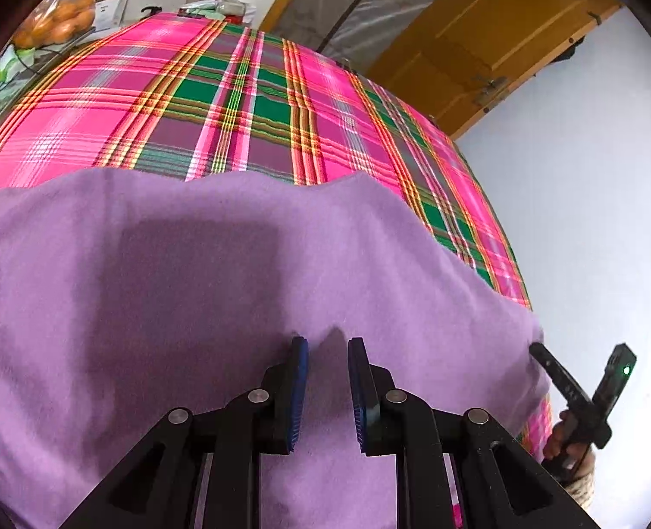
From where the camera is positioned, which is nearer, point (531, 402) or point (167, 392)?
point (167, 392)

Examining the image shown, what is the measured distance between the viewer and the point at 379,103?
39.7 centimetres

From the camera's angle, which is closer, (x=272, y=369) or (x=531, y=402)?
(x=272, y=369)

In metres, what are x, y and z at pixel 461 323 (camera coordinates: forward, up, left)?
(0.195, -0.048, -0.112)

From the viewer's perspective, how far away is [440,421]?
2.56 inches

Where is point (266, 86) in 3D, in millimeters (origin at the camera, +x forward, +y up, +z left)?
(237, 194, 65)

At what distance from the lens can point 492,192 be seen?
3.233 feet

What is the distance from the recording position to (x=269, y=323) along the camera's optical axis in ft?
0.39

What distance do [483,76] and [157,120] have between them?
1.18 metres

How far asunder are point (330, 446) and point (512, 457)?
0.09m

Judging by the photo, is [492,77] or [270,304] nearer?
[270,304]

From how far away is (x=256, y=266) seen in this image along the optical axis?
126 mm

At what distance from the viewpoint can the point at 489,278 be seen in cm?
30.0

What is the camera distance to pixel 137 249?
0.302 ft

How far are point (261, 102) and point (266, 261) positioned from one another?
179 millimetres

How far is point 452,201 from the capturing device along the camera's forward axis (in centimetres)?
34.3

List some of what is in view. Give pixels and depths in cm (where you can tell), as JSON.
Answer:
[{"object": "wooden door", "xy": [483, 44]}, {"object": "white wall", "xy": [591, 186]}, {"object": "plaid bedspread", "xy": [229, 105], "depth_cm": 19.3}]

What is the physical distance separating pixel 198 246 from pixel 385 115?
1.266ft
